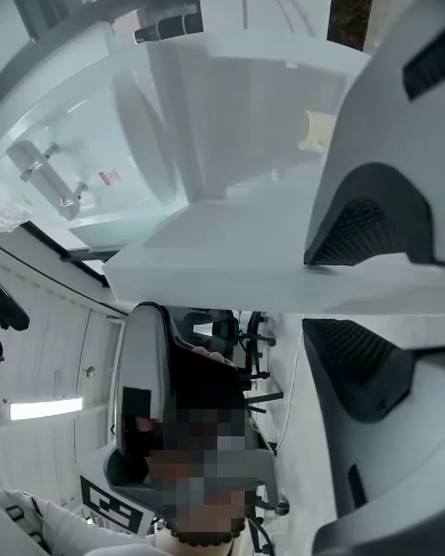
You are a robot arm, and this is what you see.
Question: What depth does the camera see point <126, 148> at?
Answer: I'd estimate 19.1 centimetres.

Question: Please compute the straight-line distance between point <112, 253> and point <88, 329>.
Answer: Best guess: 182.7 centimetres.

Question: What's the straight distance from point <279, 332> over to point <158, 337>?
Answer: 114.2 centimetres

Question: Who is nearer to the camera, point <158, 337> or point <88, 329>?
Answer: Closer: point <158, 337>

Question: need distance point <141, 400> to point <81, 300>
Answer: Around 311.0 centimetres.

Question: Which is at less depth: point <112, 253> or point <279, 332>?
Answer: Point <279, 332> is closest.

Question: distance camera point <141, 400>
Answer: The camera is 8.1 centimetres from point <141, 400>.

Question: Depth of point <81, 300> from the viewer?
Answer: Depth: 226.2 centimetres.

